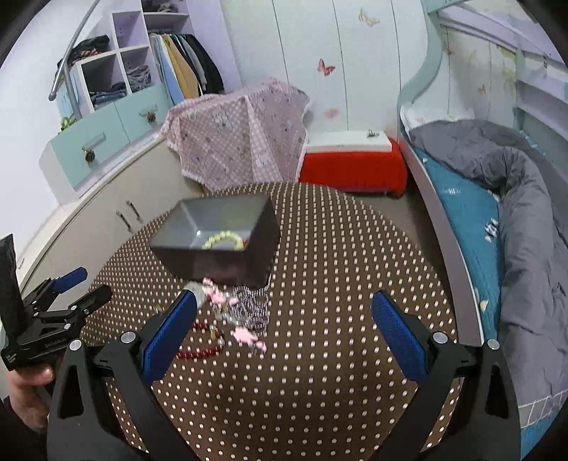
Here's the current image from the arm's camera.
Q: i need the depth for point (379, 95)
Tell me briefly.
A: I'd say 1.20 metres.
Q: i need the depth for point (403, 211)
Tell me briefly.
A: I'd say 1.27 metres.
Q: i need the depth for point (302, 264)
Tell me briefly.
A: I'd say 0.26 metres.
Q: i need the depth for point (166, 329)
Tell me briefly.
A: I'd say 0.07 metres.
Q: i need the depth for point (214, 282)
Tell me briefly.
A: I'd say 0.25 metres.
